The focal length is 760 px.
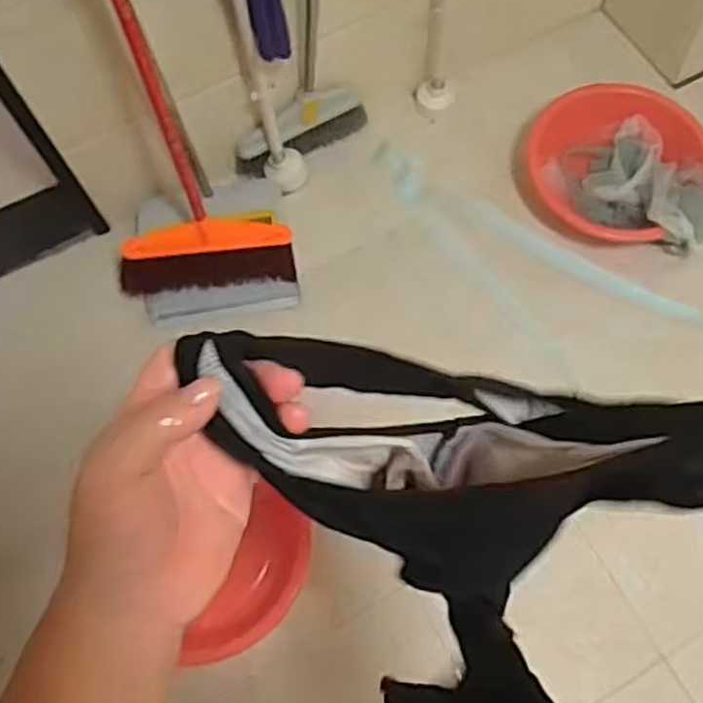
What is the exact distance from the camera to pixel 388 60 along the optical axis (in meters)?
1.551

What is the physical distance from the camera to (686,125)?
146.0 centimetres

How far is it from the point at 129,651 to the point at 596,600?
3.627 feet

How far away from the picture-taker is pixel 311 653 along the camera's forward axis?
1288mm

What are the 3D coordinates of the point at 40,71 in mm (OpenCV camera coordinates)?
(-466, -422, 1129)

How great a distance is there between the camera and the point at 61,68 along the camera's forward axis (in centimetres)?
115.0

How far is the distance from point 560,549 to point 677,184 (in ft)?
2.336

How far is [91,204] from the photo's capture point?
1438mm

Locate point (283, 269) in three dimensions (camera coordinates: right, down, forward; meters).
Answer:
(-0.131, -0.161, 1.471)

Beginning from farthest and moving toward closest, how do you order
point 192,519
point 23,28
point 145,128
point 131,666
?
1. point 145,128
2. point 23,28
3. point 192,519
4. point 131,666

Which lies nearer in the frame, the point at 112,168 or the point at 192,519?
the point at 192,519

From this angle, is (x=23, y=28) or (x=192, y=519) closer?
(x=192, y=519)

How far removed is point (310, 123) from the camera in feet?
4.970

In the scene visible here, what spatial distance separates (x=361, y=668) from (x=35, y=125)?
1038 mm

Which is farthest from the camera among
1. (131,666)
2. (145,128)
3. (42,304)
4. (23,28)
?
(42,304)

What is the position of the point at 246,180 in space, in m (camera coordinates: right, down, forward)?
(-0.214, -0.353, 1.546)

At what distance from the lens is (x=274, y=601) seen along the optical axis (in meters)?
1.301

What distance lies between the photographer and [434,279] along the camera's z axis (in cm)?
148.7

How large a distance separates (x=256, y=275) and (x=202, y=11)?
48.4 cm

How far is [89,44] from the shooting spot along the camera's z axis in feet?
3.770

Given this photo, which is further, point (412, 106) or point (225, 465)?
point (412, 106)

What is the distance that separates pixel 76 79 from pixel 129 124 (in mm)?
137

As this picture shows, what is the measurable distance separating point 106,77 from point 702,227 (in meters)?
1.092
